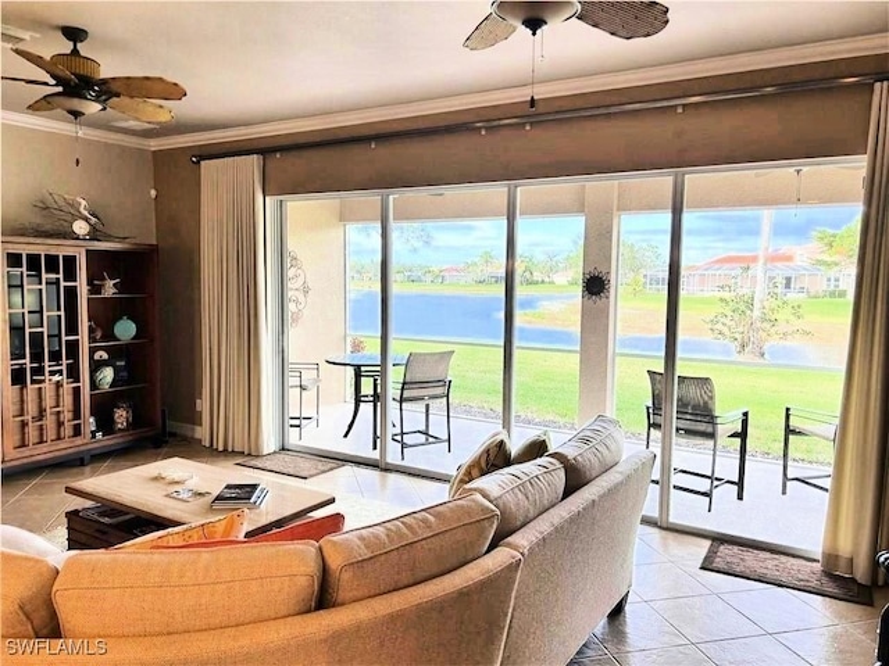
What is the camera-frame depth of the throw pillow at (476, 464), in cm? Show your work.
Edges: (449, 484), (511, 447)
Real size parallel to the image plane ≈ 28.5 cm
Size in pixels = √((511 − 449)² + (484 − 447)²) = 72 px
Focal length ≈ 640 px
Depth = focal length × real size ÷ size in pixels = 640 × 28.5 ÷ 72 = 253.3 cm
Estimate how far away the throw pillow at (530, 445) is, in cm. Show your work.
Edges: (511, 459), (550, 439)
Real size parallel to the image plane ≈ 18.0 cm
Size in pixels = √((550 − 511)² + (459 − 439)²) = 44 px
Depth = focal length × real size ÷ size in pixels = 640 × 18.0 ÷ 44 = 261.8 cm
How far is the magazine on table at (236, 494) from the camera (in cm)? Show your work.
Edges: (215, 496), (267, 496)
Real size parallel to the image plane ≈ 24.6 cm
Size in pixels = 267 − 215 = 52 px
Depth = focal length × real size ÷ size in pixels = 640 × 24.6 ÷ 52 = 302.8 cm
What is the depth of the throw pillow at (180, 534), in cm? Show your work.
Edges: (113, 549), (247, 513)
Real size parallel to the image plane ≈ 39.0 cm
Size in pixels = √((247 − 113)² + (549 − 513)²) = 139 px
Depth = focal length × real size ÷ size in pixels = 640 × 39.0 ÷ 139 = 179.6 cm
